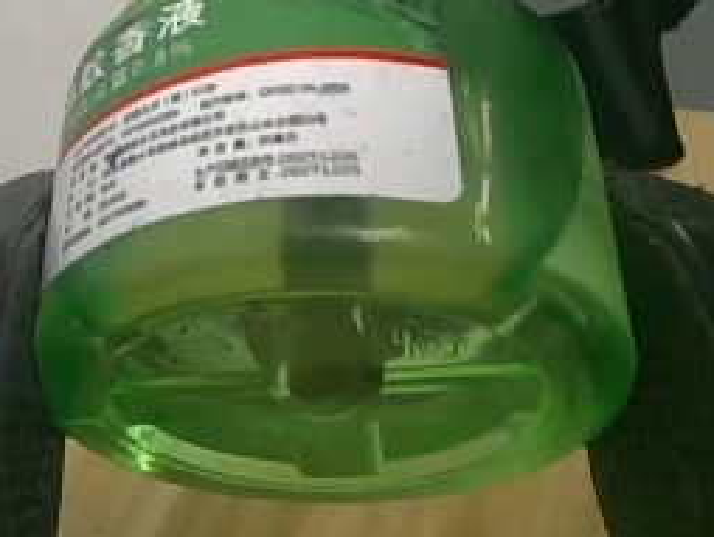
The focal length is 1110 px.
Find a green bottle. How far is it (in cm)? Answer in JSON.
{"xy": [321, 257], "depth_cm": 6.4}
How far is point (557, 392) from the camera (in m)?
0.073
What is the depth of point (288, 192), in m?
0.064
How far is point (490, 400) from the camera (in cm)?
7.6
